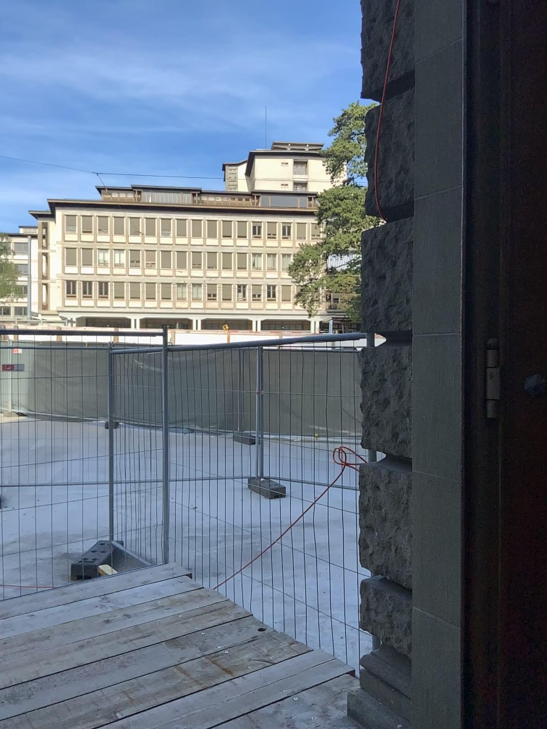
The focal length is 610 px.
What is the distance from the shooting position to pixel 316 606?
442cm

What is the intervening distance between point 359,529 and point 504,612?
3.19 feet

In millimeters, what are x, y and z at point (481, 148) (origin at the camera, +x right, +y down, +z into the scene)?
(616, -614, 1792)

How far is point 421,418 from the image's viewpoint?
2297 mm

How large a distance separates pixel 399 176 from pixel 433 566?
1468mm

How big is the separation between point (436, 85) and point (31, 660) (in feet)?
10.7

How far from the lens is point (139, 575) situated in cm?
445

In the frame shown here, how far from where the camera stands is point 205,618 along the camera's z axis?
12.0 feet

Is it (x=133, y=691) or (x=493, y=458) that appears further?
(x=133, y=691)

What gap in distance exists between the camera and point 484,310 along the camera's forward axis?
1.82 metres

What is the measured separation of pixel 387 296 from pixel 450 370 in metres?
0.47

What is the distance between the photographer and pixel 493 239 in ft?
5.80

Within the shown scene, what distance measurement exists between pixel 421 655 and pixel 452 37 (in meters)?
2.13

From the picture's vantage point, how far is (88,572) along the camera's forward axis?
478 centimetres

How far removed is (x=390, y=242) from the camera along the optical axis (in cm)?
240

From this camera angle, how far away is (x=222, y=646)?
3303 millimetres

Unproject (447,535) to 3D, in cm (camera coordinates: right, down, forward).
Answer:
(61, 63, 213)

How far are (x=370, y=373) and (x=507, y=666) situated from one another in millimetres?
1213

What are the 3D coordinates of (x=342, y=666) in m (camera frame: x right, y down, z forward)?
(0.36, 1.61, 3.16)
